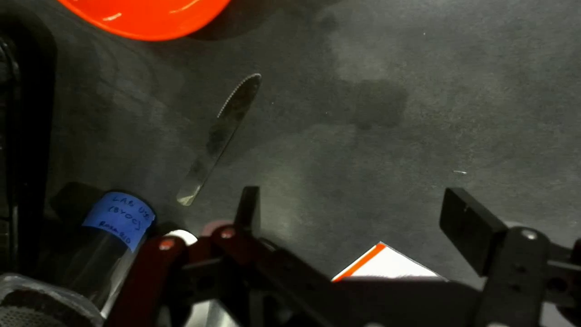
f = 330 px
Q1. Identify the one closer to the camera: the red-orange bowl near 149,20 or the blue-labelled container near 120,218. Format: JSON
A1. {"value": "red-orange bowl"}

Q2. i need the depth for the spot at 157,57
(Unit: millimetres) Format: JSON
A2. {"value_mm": 248}

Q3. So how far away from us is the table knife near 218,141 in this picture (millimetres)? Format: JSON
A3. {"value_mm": 285}

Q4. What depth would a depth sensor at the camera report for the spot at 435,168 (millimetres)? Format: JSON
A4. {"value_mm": 271}

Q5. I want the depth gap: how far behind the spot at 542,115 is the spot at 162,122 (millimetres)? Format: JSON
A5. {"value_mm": 47}

